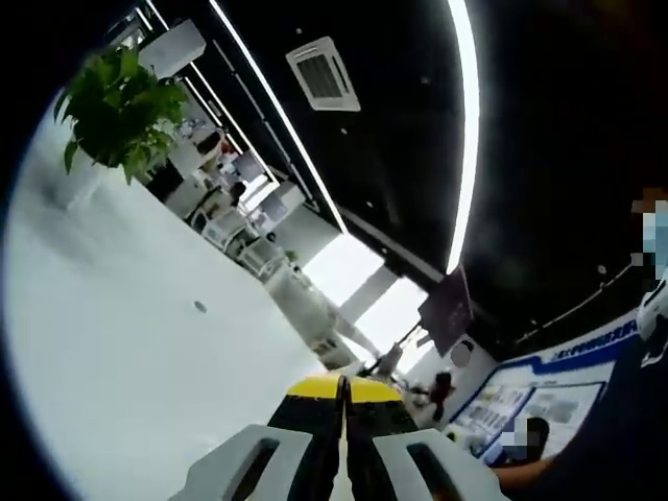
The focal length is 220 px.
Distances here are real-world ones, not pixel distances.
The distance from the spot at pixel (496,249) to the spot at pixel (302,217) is 5.42 m.
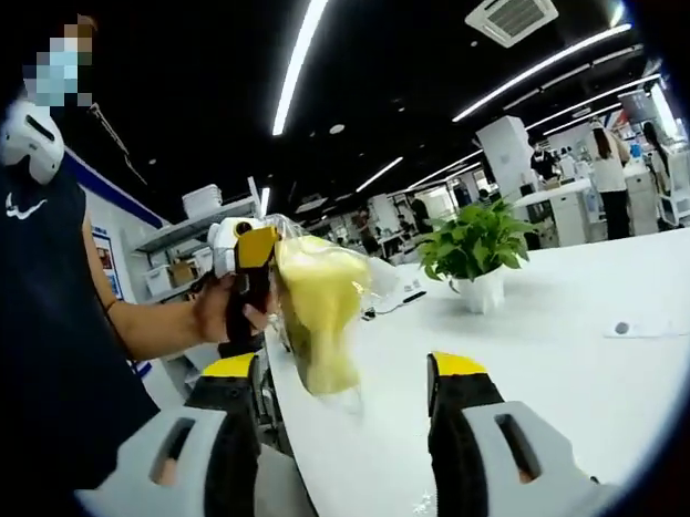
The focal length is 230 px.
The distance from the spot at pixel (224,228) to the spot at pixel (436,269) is 0.61 m.
